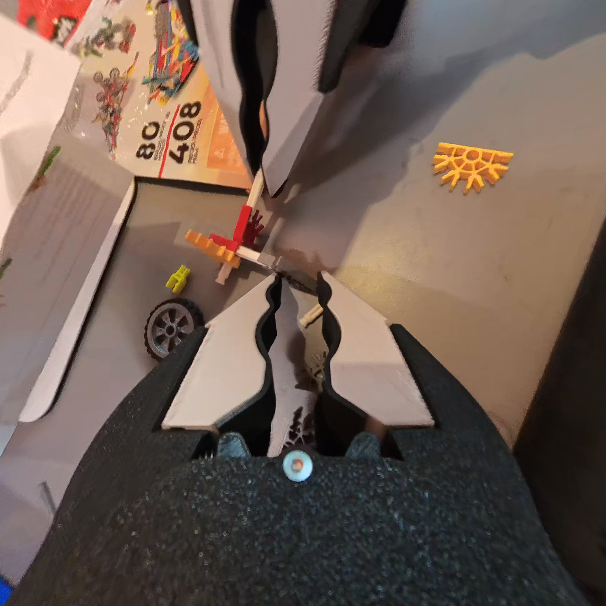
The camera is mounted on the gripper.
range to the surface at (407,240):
0.149m
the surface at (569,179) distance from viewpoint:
0.132m
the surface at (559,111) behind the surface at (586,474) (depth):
0.036m
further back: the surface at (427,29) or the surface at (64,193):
The surface at (427,29)
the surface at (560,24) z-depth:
0.143m
